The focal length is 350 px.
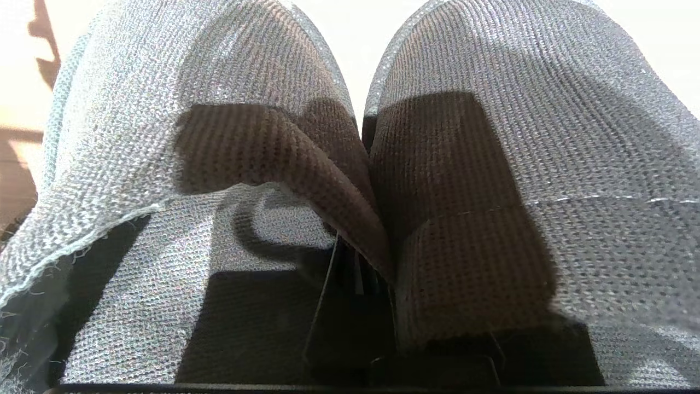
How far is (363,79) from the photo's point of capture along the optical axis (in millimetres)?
385

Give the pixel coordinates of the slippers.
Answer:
(350,164)

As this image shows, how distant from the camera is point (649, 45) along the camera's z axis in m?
0.370

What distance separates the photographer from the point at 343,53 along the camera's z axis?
0.377 m
